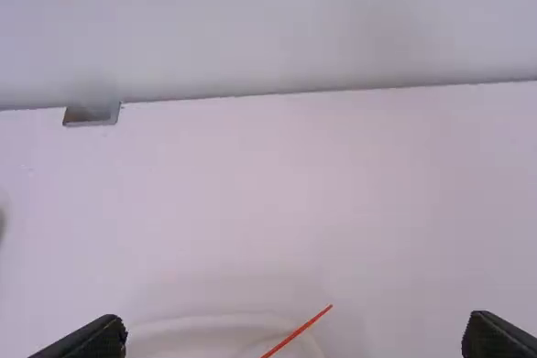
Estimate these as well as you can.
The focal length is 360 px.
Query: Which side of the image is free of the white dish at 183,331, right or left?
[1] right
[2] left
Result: 1
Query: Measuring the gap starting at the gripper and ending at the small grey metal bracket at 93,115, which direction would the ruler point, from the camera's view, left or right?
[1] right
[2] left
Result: 2
